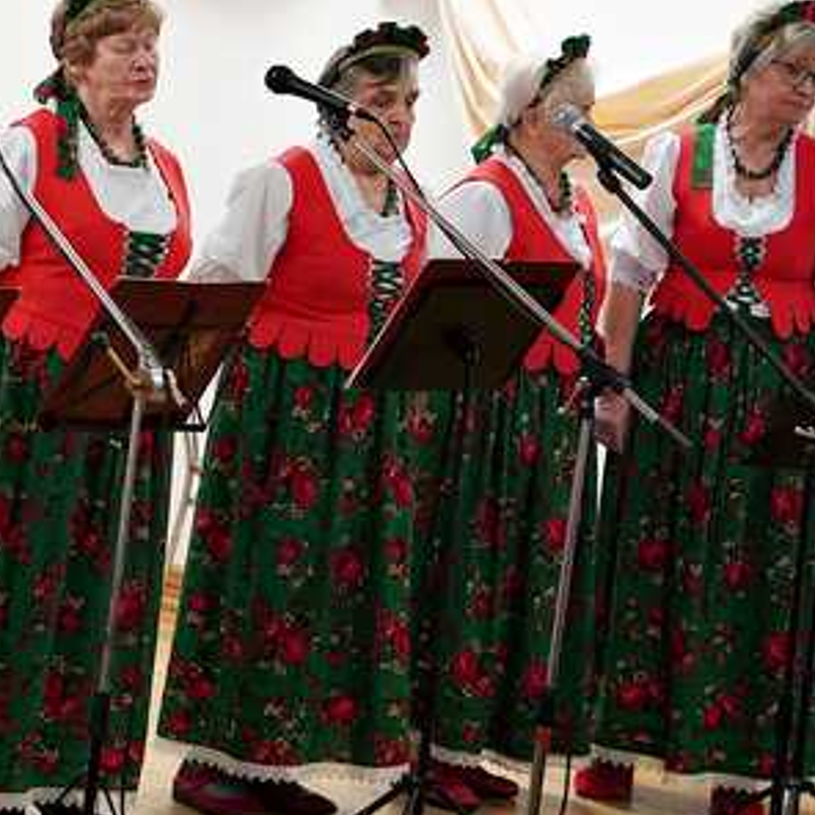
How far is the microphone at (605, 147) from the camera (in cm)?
422.7
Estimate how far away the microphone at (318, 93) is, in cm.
428.7
